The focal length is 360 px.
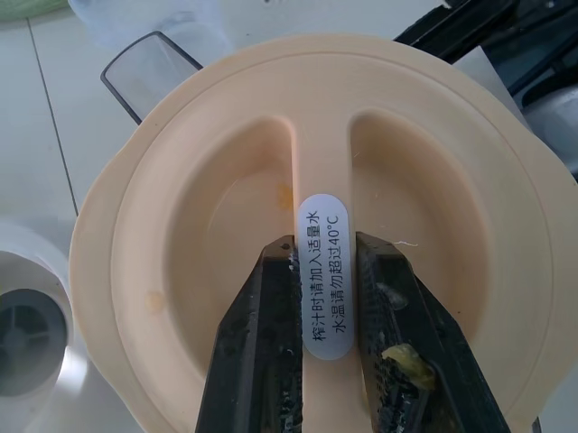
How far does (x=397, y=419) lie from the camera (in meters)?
0.062

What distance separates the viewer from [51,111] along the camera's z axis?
0.395 meters

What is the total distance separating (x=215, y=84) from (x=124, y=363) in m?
0.089

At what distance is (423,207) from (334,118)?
0.141 feet

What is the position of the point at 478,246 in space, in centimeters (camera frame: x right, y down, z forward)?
(5.5, 0.9, 10.1)

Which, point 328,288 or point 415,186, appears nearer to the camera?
point 328,288

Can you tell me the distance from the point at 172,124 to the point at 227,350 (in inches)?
3.10

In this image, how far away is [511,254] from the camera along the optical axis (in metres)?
0.098

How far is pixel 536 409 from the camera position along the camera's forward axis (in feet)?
0.296

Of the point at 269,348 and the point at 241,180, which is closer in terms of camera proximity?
the point at 269,348

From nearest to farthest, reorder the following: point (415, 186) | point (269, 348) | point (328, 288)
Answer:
1. point (269, 348)
2. point (328, 288)
3. point (415, 186)

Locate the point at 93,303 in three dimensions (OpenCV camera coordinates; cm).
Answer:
(-5.6, 2.5, 10.4)

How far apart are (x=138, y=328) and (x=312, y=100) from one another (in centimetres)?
8.5

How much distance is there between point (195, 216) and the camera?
116 millimetres

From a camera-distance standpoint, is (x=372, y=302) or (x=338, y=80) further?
(x=338, y=80)

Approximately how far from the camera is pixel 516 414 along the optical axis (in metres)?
0.089

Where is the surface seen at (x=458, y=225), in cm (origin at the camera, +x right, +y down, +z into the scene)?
(5.2, 0.3, 10.8)

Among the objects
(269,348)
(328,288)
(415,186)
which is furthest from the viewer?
(415,186)

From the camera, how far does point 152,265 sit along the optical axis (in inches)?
4.08

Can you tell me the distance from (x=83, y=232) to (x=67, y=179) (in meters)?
0.310

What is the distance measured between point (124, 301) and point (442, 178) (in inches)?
4.04

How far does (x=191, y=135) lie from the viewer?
0.368 ft

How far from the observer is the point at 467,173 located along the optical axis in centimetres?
10.6
